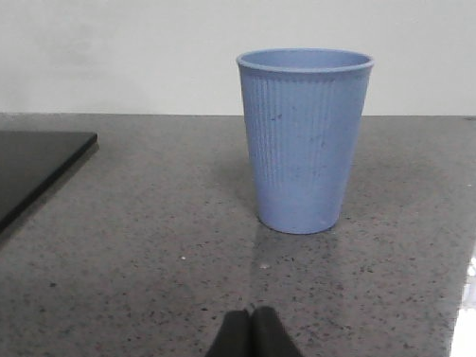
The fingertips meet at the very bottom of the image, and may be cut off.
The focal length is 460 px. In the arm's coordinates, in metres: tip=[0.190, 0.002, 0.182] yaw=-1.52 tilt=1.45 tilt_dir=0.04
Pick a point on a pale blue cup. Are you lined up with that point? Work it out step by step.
Pale blue cup: pixel (305, 137)
Where the gripper would land, going straight down: below the picture
Error right in the picture ~ 0.030 m
Error up in the picture ~ 0.171 m
Picture right, in the arm's axes = (cos(yaw), sin(yaw)) = (cos(-1.52), sin(-1.52)) = (0.051, -0.999)
Picture up, in the arm's axes = (-sin(yaw), cos(yaw)) = (0.999, 0.051)
Move = error right * picture right + error up * picture up = 0.030 * (0.051, -0.999) + 0.171 * (0.999, 0.051) = (0.172, -0.021) m
Goal = tip + move = (0.190, 0.002) + (0.172, -0.021) = (0.362, -0.019) m
Length of the move = sqrt(0.172**2 + (-0.021)**2) = 0.173 m
Lined up (within 0.02 m)? 0.173 >= 0.02, so no
